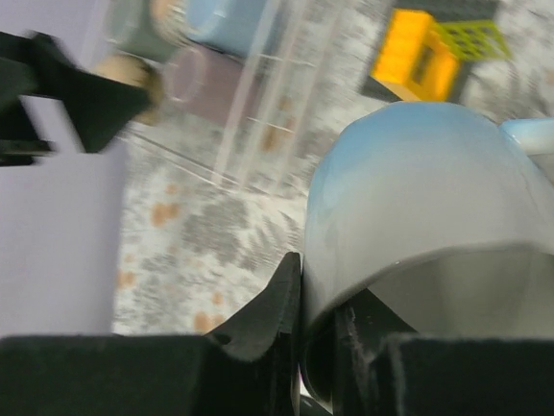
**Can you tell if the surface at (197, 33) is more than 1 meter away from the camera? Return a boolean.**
False

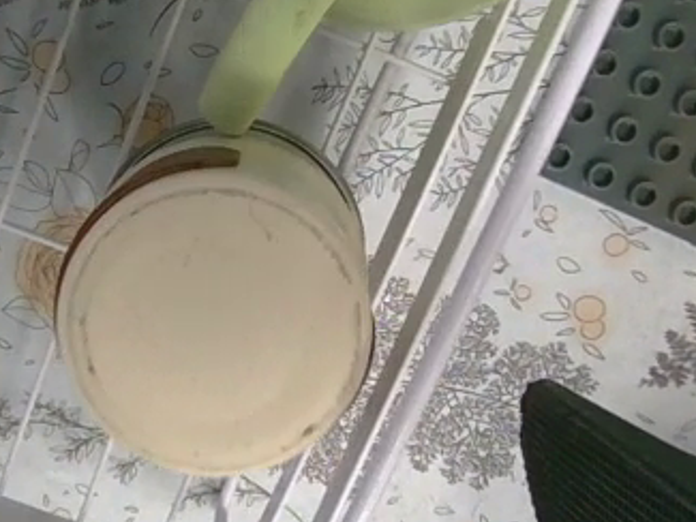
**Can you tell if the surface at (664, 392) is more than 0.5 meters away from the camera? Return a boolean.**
False

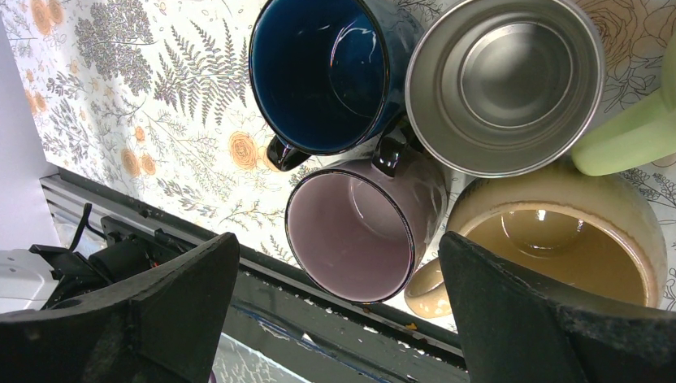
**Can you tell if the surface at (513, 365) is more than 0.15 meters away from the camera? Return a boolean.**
False

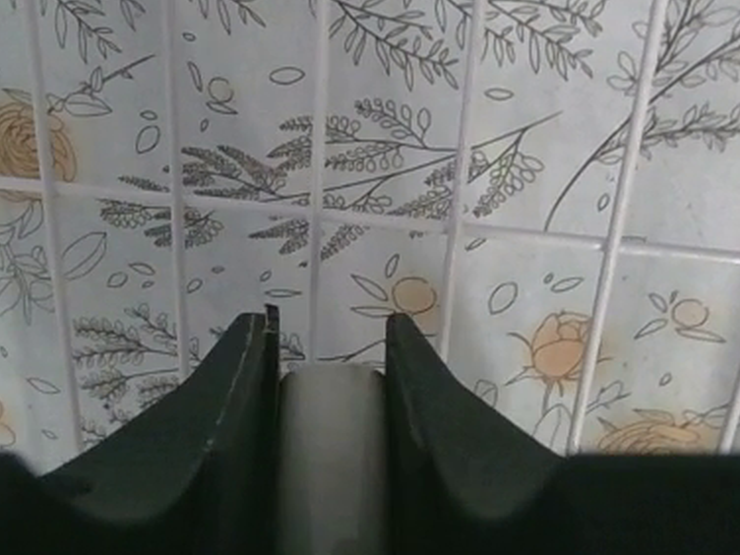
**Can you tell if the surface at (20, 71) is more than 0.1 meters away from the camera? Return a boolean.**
True

